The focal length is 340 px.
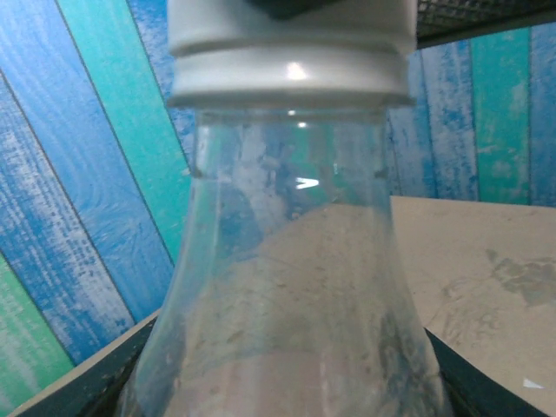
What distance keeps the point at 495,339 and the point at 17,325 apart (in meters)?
0.566

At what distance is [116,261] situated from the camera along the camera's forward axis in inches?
20.26

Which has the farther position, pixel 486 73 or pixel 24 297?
pixel 486 73

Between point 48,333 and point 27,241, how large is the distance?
12.9 cm

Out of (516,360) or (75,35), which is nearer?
(516,360)

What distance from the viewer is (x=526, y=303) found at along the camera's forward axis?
14.51 inches

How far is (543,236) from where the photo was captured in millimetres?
464

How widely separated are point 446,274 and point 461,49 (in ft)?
1.249

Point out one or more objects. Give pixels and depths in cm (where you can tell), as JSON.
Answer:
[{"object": "clear bottle", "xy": [294, 287]}, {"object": "wall", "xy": [78, 174], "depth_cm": 47.2}]

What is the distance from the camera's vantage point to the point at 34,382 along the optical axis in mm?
450

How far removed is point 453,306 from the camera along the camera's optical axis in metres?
0.392

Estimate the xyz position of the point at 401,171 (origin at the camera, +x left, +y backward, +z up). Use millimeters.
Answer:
(-268, -743, 82)

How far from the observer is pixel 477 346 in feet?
1.104

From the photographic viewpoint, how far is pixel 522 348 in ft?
1.054

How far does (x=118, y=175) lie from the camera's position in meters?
0.509

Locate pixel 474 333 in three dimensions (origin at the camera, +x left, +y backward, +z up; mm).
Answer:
(-204, -351, -130)

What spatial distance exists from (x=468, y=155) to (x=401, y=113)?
0.151m

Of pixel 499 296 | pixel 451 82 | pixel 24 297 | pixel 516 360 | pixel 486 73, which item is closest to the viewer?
pixel 516 360
